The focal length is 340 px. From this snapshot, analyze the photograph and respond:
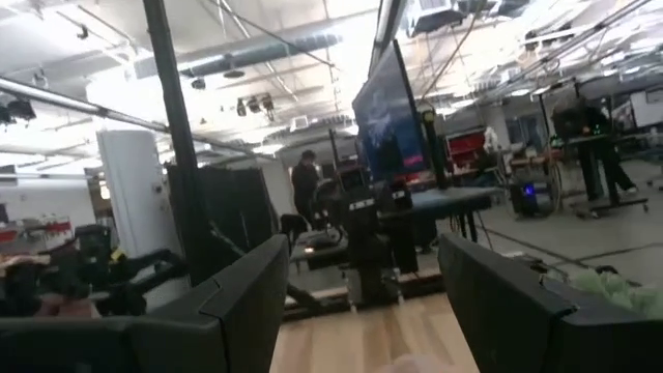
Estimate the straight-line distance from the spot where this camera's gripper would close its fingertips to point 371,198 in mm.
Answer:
523

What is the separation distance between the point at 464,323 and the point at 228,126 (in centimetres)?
527.4

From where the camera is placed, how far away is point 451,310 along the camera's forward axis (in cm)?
65.6

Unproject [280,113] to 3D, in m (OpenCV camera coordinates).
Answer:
(-0.791, -1.126, 5.026)

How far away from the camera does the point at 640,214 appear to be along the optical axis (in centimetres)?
396.4

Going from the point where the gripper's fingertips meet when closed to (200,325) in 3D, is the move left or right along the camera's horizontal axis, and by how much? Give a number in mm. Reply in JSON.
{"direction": "left", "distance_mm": 31}

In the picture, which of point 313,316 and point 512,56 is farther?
point 512,56

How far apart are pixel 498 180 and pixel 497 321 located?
19.292 feet

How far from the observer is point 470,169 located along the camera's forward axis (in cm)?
540.6

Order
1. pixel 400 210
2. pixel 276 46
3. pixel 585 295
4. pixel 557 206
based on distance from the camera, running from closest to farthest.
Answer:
pixel 585 295
pixel 400 210
pixel 276 46
pixel 557 206

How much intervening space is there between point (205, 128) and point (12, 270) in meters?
4.627

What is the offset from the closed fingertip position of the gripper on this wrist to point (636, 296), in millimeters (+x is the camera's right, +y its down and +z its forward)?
(275, 83, 205)

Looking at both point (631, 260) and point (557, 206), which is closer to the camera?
point (631, 260)

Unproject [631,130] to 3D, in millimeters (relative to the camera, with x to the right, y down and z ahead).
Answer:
(4455, -881, 4978)

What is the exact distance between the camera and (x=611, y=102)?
496.6cm

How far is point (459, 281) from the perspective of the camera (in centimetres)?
9.1

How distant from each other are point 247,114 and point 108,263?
14.732 feet

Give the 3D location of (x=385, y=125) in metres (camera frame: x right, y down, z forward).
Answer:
(0.205, -0.246, 1.313)

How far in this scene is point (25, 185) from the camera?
14.981 ft

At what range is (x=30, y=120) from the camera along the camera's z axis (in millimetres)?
3977

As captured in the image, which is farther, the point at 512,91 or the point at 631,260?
the point at 512,91

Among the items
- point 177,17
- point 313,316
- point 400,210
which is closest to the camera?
point 400,210

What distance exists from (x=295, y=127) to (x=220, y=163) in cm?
125.9

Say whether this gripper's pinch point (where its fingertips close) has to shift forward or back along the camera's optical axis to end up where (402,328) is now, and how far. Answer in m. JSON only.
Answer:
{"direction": "forward", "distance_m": 0.512}

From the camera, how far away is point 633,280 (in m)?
2.499

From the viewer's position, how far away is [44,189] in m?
4.620

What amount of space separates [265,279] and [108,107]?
455.8 centimetres
